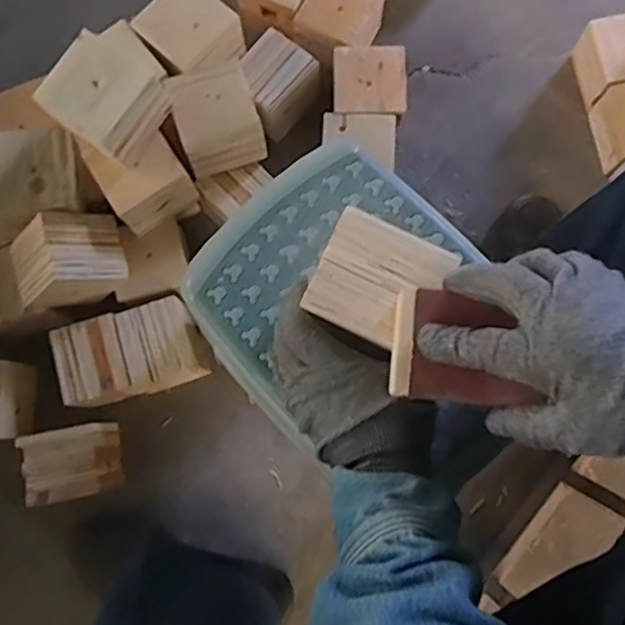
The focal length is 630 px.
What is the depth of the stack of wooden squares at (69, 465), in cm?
78.9
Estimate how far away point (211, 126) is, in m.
0.750
